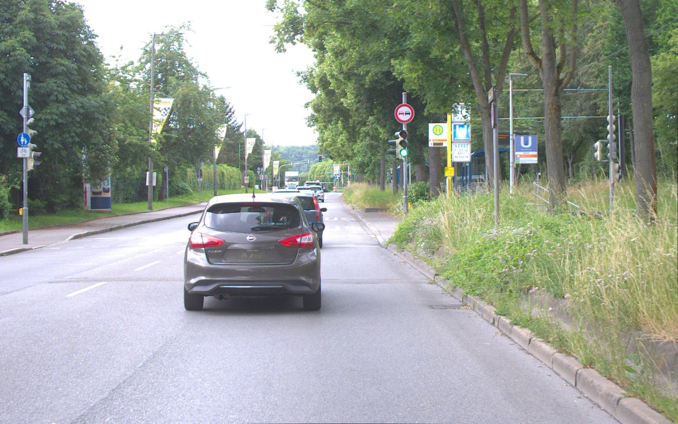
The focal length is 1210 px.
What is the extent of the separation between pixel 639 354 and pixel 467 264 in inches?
419

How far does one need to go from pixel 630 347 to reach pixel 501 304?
254 inches

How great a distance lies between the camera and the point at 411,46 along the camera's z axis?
99.7 ft

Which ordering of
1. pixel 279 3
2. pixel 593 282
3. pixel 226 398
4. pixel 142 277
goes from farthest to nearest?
pixel 279 3
pixel 142 277
pixel 593 282
pixel 226 398

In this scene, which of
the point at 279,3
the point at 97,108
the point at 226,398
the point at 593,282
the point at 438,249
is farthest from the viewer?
the point at 97,108

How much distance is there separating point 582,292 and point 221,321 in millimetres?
4543

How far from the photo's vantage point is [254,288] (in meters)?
14.7

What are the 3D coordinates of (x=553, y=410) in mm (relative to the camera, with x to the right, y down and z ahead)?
(1529, 1418, 8539)

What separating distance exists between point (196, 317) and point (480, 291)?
404 centimetres

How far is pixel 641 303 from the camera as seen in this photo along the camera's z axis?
963cm

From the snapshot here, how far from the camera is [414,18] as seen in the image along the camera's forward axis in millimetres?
30393

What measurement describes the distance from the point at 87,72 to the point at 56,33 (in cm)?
205

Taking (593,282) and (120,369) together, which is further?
(593,282)

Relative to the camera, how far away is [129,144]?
194 feet

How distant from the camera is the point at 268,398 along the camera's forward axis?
9.11 m

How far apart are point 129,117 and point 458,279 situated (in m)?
42.2

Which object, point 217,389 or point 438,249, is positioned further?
point 438,249

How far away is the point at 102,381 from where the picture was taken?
32.7 ft

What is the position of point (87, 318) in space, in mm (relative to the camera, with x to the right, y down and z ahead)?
(-3033, 1345, 14719)

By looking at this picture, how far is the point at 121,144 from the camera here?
58548 millimetres

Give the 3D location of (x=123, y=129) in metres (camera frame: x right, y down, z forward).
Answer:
(-10.28, -3.73, 58.20)

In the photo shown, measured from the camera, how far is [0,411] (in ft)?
28.0

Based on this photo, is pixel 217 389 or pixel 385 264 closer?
pixel 217 389
